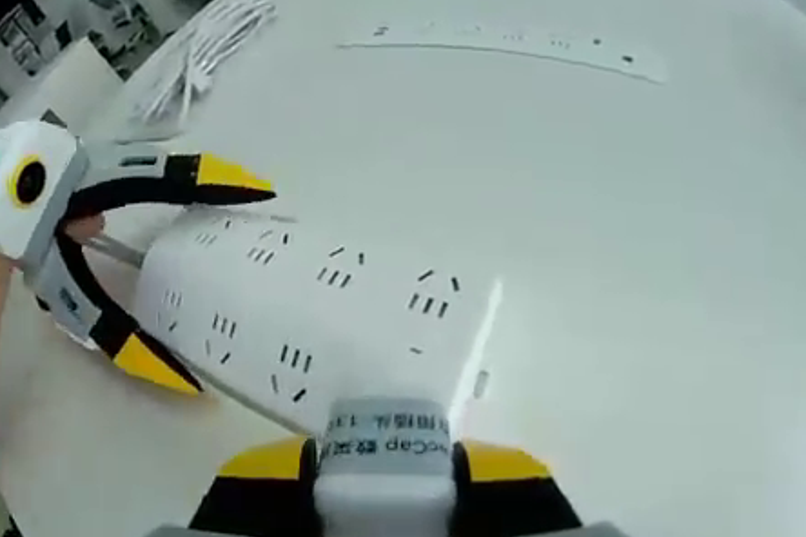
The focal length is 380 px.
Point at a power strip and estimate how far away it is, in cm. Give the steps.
Position in the image: (300, 318)
Opposite edges: (285, 422), (337, 239)
Size in pixels = √((337 − 285)² + (422 − 239)²) = 190 px
Real size ≈ 9.3 cm
Distance = focal length × real size / size in pixels = 380 × 9.3 / 190 = 18.6 cm
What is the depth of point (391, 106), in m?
0.267
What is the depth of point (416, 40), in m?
0.304
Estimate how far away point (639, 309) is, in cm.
16.5
